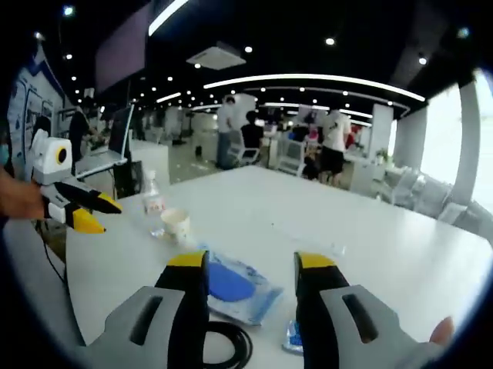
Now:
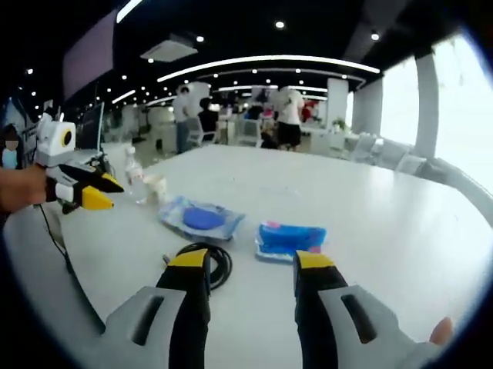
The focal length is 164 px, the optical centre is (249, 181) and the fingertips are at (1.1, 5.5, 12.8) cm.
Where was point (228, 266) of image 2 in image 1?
[247, 350]
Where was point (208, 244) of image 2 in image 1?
[228, 323]
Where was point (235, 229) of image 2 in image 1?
[266, 313]
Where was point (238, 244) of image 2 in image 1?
[265, 330]
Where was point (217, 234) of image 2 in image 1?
[242, 315]
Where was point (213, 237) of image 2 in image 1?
[237, 319]
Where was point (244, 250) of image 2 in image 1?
[271, 337]
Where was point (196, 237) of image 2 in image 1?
[216, 315]
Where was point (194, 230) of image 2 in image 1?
[215, 301]
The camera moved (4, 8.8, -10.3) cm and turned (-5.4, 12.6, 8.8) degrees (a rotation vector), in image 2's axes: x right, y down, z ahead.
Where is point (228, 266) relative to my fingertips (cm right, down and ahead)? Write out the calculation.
Same point in image 1: (247, 350)
Lens distortion: too large to triangulate
Depth ≈ 25.3 cm
Right of the camera ≈ -3.7 cm
Down from the camera ≈ 14.7 cm
From the fingertips = (right, down, depth) - fingertips = (-3.7, 14.7, 25.3) - (1.1, 5.5, 12.8) = (-4.8, 9.2, 12.5) cm
If I closed now, would that point be between the fingertips? no
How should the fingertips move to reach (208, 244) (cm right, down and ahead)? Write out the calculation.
Same point in image 1: (228, 323)
Lens distortion: too large to triangulate
Depth ≈ 29.7 cm
Right of the camera ≈ -8.1 cm
Down from the camera ≈ 12.4 cm
From the fingertips = (right, down, depth) - fingertips = (-8.1, 12.4, 29.7) - (1.1, 5.5, 12.8) = (-9.2, 6.9, 16.9) cm
If I closed now, would that point be between the fingertips? no
